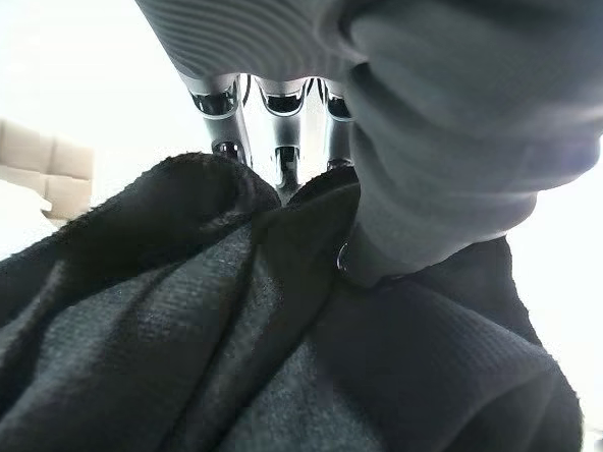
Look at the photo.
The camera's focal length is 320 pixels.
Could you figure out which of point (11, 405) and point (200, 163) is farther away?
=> Point (200, 163)
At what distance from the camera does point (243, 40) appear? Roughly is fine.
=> 6 cm
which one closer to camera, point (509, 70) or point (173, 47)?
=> Point (509, 70)
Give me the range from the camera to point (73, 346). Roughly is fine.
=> 5 cm
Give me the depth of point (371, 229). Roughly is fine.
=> 7 cm
